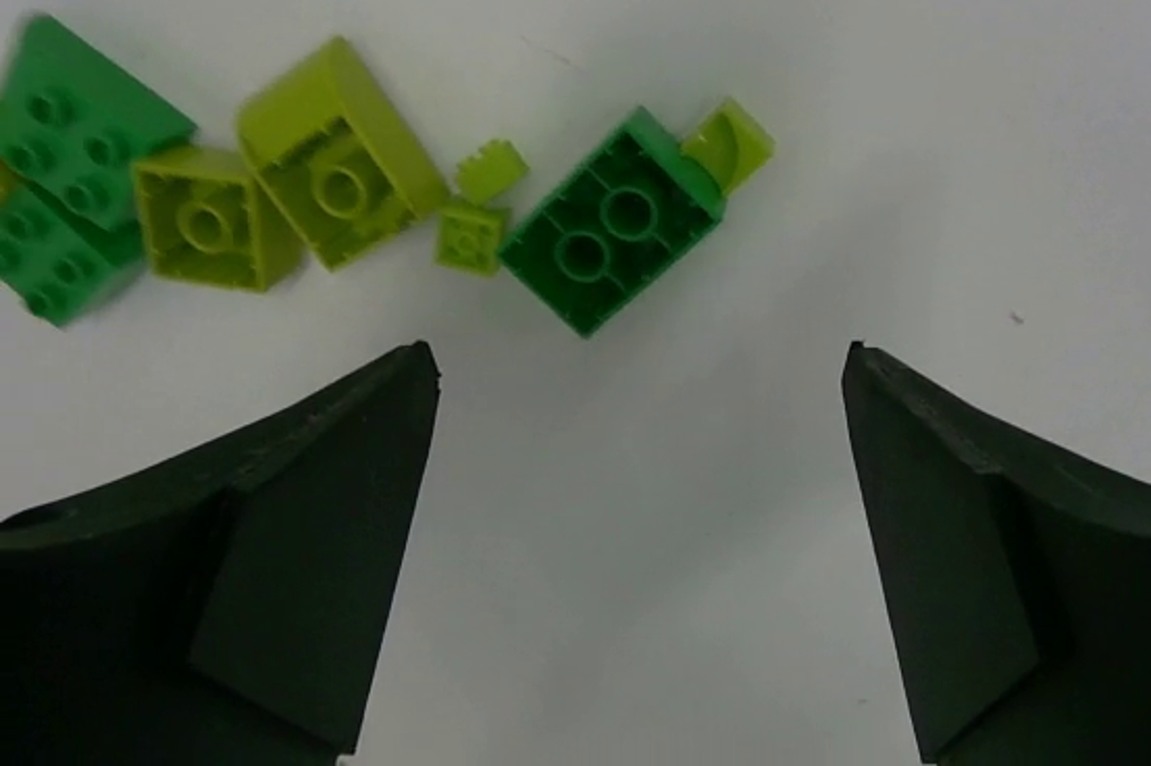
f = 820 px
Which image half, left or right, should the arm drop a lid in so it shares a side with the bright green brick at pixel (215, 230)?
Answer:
left
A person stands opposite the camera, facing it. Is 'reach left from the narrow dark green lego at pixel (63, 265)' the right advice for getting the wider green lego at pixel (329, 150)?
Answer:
yes
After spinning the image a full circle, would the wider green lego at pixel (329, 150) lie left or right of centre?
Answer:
left
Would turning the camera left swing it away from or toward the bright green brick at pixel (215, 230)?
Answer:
toward
